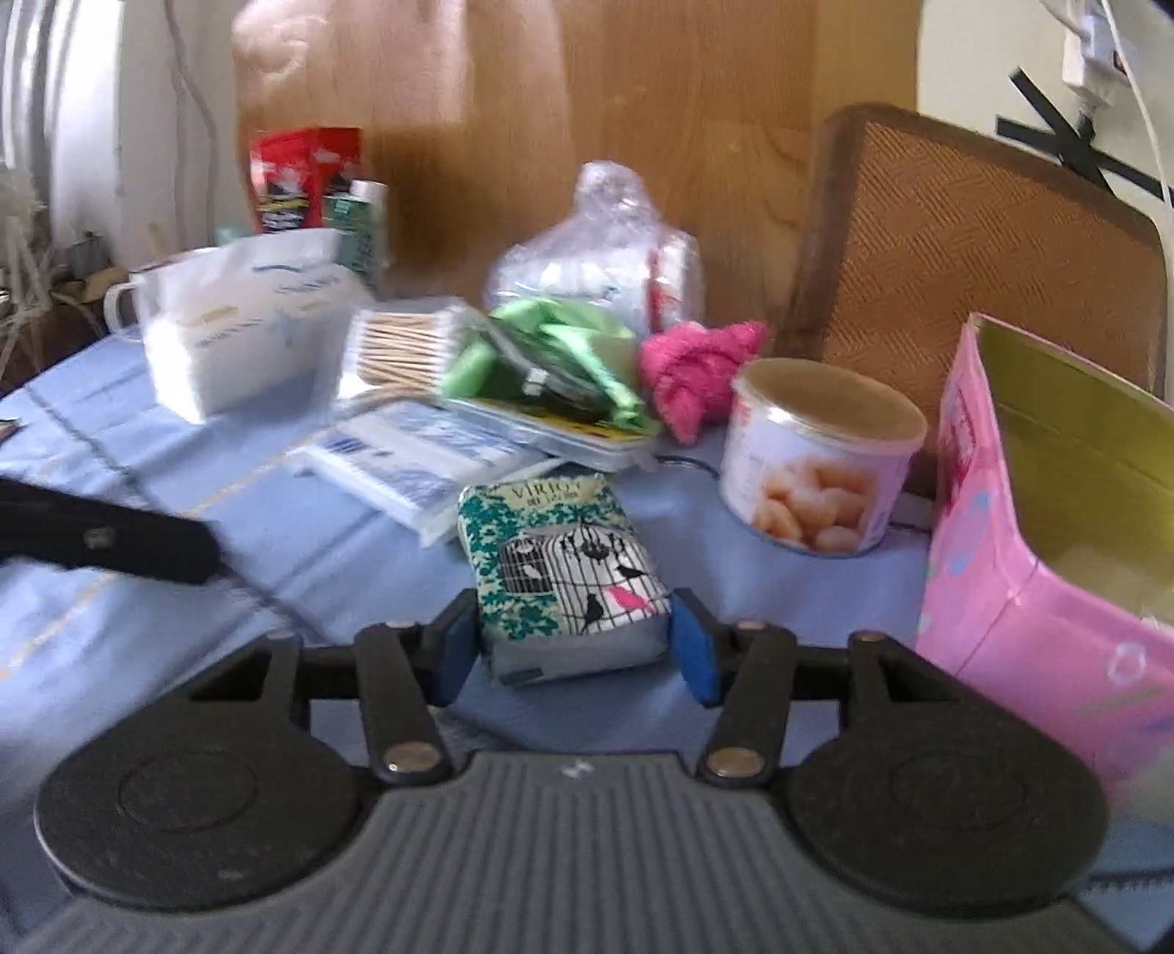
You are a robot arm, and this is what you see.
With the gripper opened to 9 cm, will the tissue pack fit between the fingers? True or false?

True

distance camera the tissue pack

About 14.9 cm

